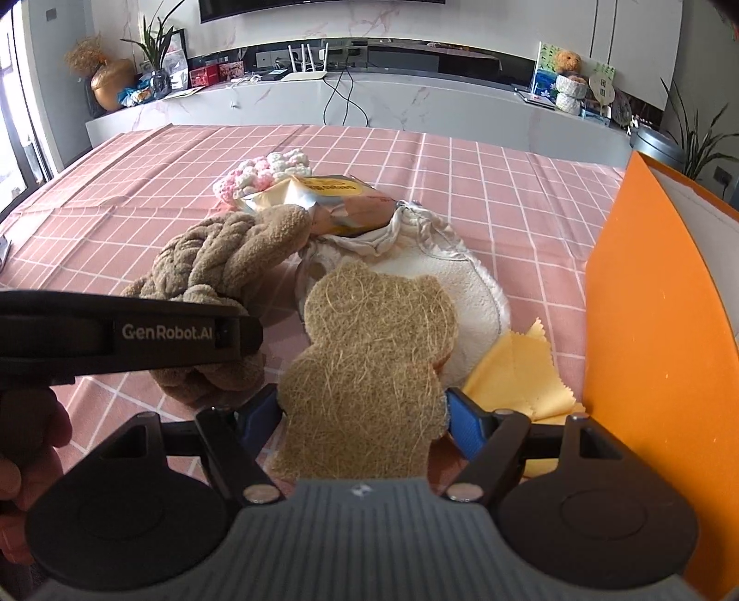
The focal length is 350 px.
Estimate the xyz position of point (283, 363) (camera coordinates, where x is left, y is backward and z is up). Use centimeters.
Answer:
(4.8, -19.7, -3.0)

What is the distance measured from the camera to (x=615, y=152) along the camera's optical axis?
1096 mm

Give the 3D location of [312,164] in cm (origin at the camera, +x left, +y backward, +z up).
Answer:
(6.3, -38.1, 17.5)

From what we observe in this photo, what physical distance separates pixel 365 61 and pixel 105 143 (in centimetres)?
124.3

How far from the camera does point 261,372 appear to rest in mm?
184

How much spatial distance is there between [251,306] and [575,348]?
222 millimetres

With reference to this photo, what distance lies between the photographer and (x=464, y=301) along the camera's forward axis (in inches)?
8.62

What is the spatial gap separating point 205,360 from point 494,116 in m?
1.464

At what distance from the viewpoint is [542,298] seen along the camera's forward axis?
0.756ft

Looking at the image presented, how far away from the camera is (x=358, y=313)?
0.154 meters

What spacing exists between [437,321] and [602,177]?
1.491 feet

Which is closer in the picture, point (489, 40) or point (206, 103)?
point (489, 40)

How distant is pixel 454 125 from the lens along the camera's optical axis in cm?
126.5

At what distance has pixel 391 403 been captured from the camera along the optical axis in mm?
127

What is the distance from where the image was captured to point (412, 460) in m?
0.115

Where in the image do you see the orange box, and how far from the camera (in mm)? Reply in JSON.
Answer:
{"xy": [656, 333], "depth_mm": 111}

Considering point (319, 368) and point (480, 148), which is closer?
point (319, 368)

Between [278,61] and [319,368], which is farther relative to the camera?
[278,61]
